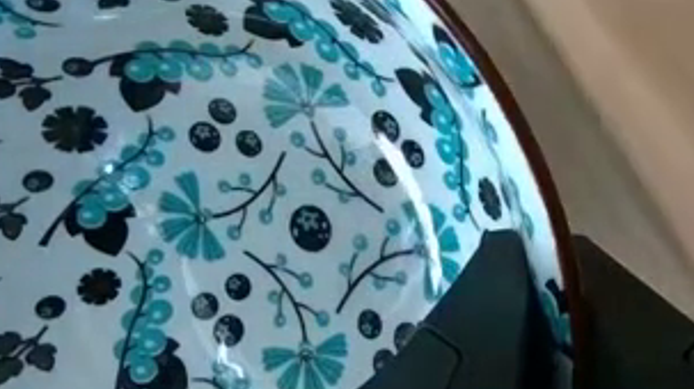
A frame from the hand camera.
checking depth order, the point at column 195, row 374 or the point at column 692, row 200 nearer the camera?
point at column 195, row 374
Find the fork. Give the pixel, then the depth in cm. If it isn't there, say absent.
absent
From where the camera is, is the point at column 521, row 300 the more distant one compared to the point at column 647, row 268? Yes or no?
no
